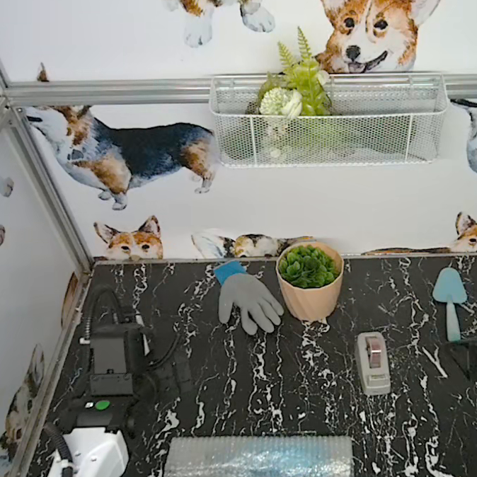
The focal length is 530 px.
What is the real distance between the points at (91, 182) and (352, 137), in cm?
58.0
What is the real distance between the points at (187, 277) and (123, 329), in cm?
58.6
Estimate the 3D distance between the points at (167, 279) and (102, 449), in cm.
71.0
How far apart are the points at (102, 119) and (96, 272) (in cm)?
38.6
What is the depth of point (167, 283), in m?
1.21
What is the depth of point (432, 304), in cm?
115.4
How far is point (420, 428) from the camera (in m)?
0.97
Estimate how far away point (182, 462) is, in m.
0.85
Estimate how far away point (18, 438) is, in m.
1.00
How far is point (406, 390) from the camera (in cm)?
101.9
